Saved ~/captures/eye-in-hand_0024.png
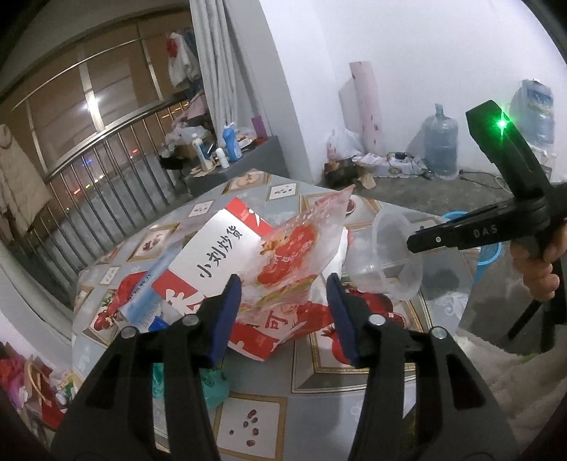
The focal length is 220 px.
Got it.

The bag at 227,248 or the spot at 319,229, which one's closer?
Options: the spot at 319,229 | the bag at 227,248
the spot at 319,229
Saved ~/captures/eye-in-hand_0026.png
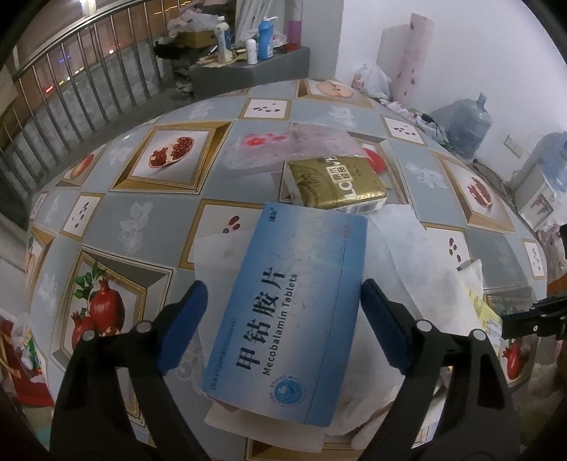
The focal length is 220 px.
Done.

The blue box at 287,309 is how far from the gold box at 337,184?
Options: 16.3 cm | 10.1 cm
10.1 cm
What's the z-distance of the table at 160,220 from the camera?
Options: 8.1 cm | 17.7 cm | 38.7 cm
17.7 cm
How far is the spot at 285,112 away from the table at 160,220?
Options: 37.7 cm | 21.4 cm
21.4 cm
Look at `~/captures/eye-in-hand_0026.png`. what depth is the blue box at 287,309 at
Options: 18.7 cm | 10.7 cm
10.7 cm
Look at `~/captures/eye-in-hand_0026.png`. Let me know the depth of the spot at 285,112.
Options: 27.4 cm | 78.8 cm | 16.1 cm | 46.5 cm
27.4 cm
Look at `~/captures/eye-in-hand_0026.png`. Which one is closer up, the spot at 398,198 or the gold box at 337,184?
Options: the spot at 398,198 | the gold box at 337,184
the gold box at 337,184
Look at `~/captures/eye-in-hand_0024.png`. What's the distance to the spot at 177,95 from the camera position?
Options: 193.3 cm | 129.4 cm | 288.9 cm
193.3 cm
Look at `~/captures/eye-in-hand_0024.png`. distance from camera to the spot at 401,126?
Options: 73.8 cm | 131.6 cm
131.6 cm
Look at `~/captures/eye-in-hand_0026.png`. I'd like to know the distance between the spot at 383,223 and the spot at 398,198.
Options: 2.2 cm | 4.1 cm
4.1 cm
